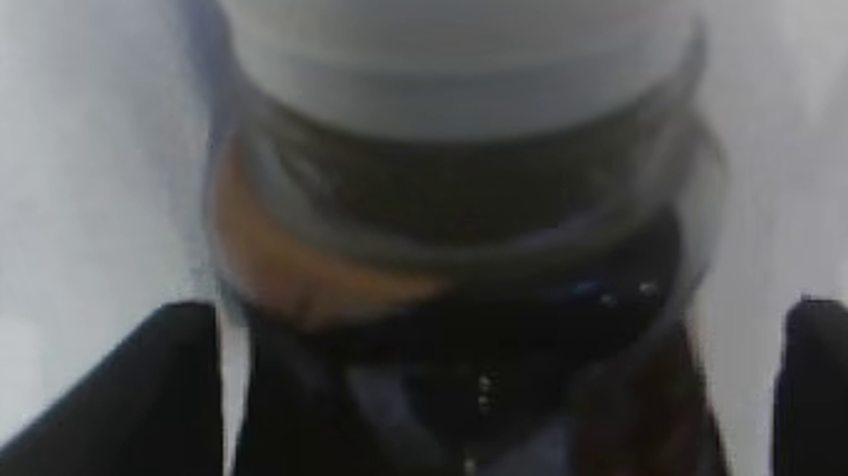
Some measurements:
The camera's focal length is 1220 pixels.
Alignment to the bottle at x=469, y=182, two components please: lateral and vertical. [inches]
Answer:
left: 0.1 in, up: 1.5 in
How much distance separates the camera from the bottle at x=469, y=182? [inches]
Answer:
3.0 in
